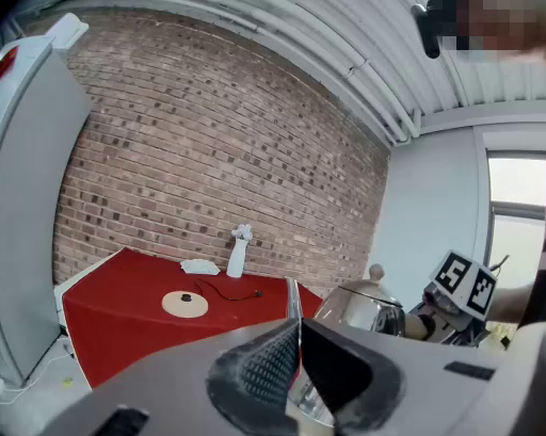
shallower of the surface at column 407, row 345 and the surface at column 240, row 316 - the surface at column 407, row 345
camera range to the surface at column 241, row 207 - 1097 millimeters
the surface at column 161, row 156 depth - 897 millimeters
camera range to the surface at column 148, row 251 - 876 millimeters
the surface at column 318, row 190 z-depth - 1334 millimeters
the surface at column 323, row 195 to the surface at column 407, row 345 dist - 1390 millimeters
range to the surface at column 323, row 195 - 1359 millimeters
